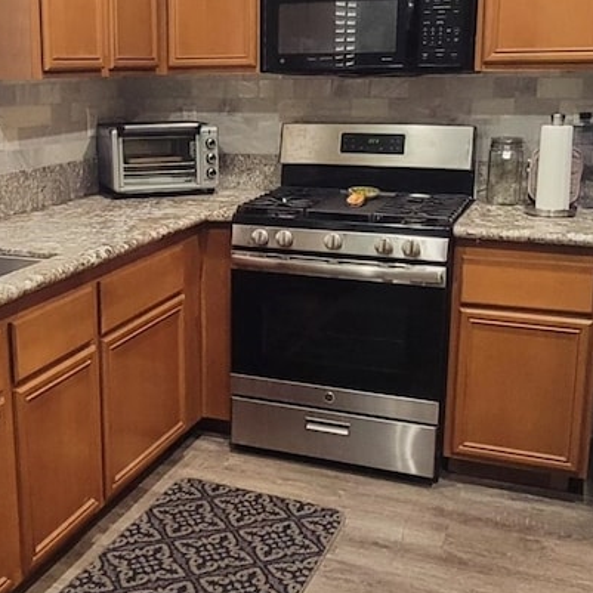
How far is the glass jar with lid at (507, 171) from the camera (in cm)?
343.6
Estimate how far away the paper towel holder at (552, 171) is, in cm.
329.3
